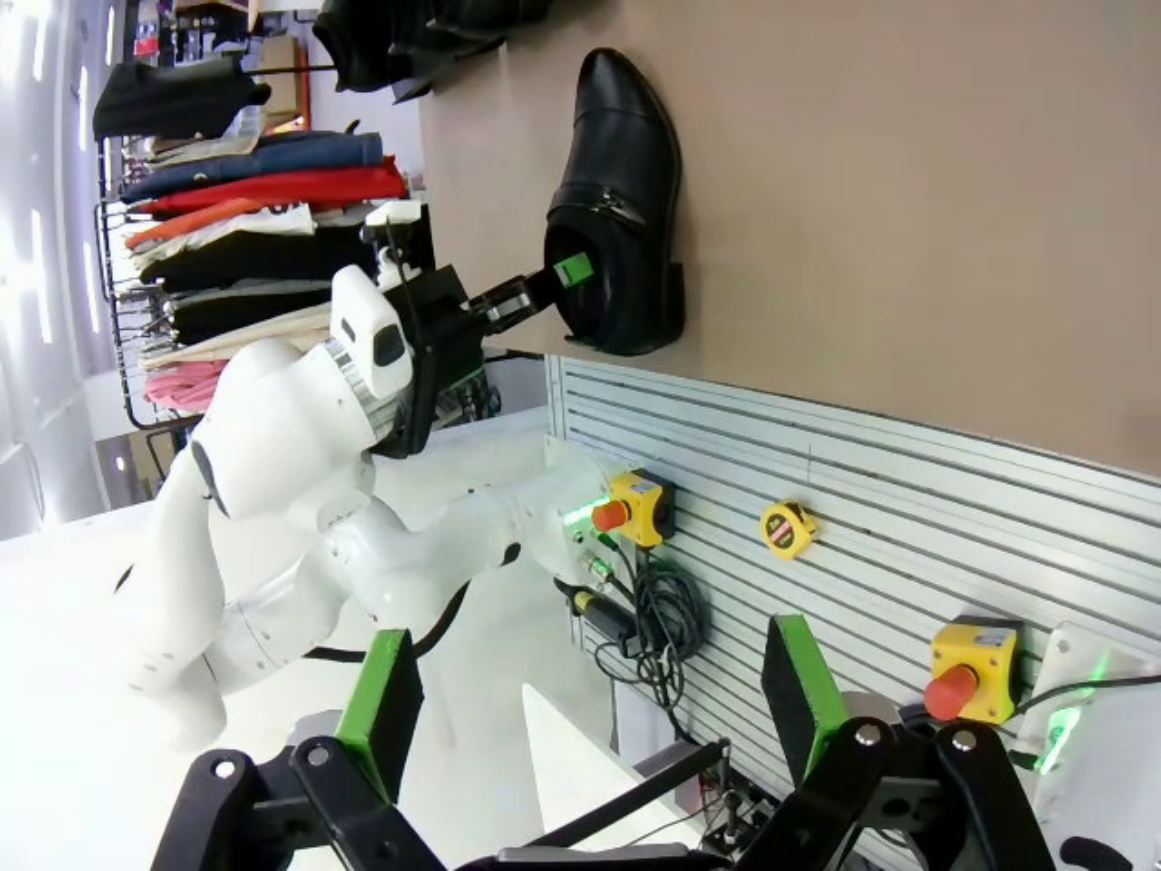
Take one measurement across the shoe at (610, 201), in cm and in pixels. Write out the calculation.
Physical span ≈ 10.2 cm
Endpoints: (551, 202), (674, 200)
Apparent span = √((674 − 551)² + (202 − 200)²) = 123 px
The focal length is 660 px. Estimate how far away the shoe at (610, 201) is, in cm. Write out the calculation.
Depth = focal length × physical span ÷ apparent span = 660 × 10.2 ÷ 123 = 54.7 cm
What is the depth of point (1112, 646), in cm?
39.4
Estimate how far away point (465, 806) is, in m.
2.17
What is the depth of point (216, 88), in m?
1.61
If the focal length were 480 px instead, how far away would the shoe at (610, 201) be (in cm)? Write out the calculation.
Depth = focal length × physical span ÷ apparent span = 480 × 10.2 ÷ 123 = 39.8 cm
